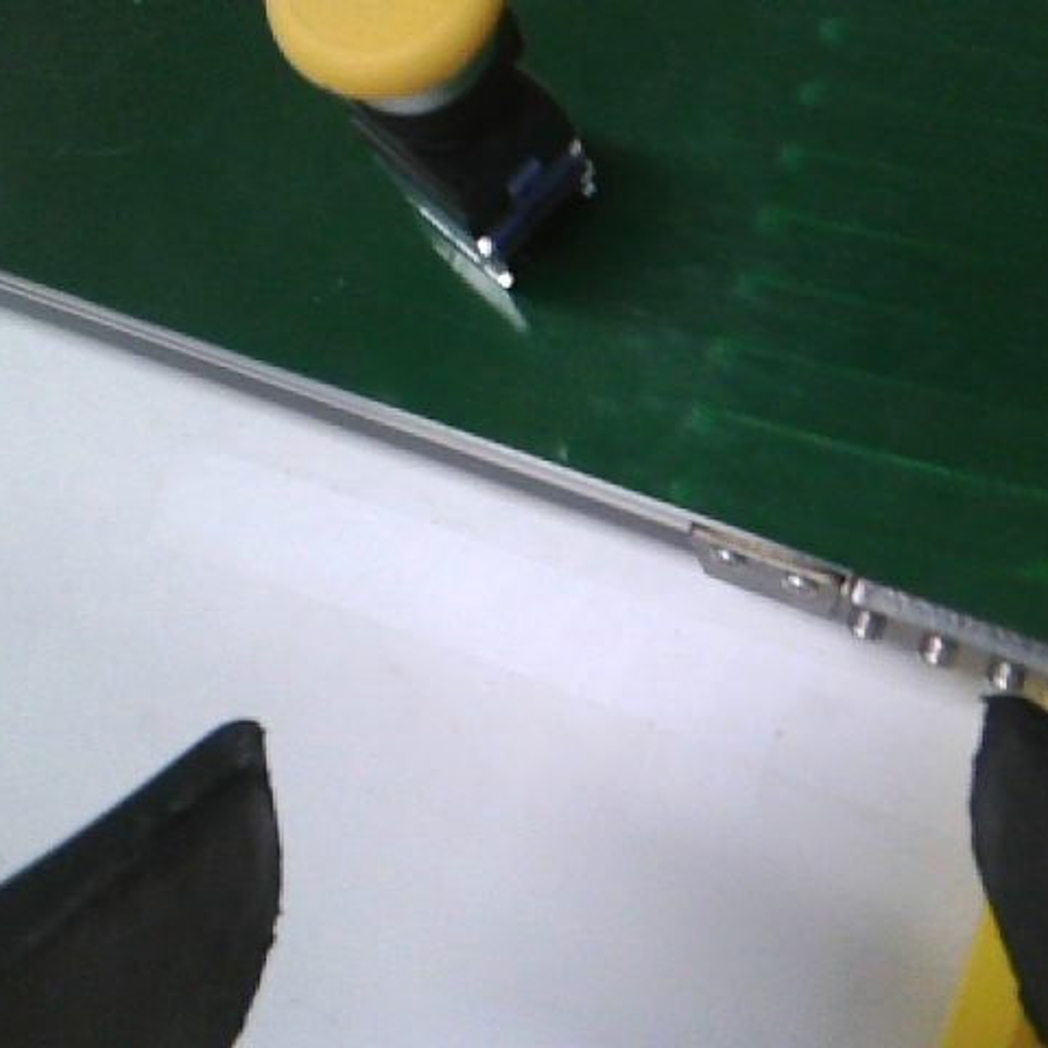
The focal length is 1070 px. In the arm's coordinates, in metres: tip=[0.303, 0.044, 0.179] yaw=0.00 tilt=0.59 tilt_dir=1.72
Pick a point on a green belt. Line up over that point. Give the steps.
Green belt: at (907, 282)
Where the gripper would land: (702, 766)
Gap right in the image ≈ 0.048 m
Gap up in the image ≈ 0.097 m
Image right, in the arm's axes = (cos(yaw), sin(yaw)) = (cos(0.00), sin(0.00)) = (1.000, 0.000)
Image up, in the arm's axes = (-sin(yaw), cos(yaw)) = (0.000, 1.000)
Move = gap right × image right + gap up × image up = 0.048 × (1.000, 0.000) + 0.097 × (0.000, 1.000) = (0.048, 0.097) m
Target = tip + move = (0.303, 0.044) + (0.048, 0.097) = (0.351, 0.141) m
Length of the move = √(0.048² + 0.097²) = 0.108 m
Lined up already (within 0.02 m)? 0.108 ≥ 0.02, so no
